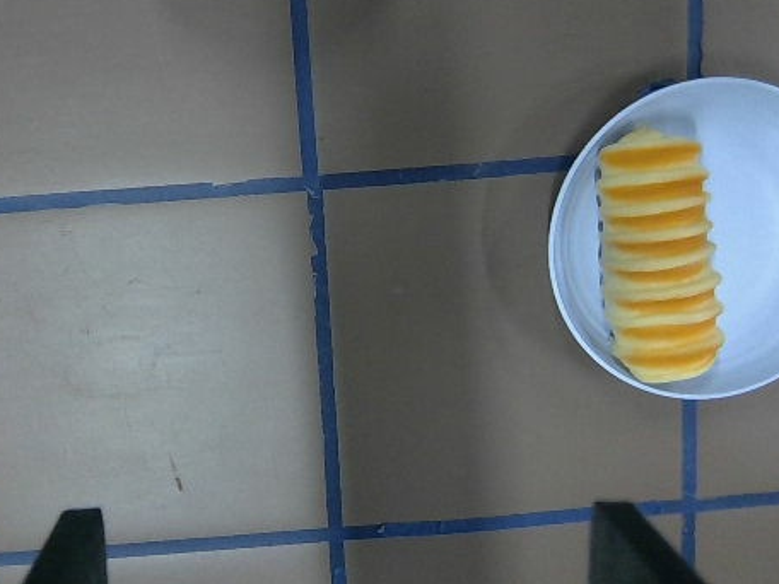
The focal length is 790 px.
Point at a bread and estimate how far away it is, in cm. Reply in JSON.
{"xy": [661, 303], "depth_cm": 46.6}
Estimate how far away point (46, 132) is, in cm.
48.9
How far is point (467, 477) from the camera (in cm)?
53.0
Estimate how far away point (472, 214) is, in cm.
50.3
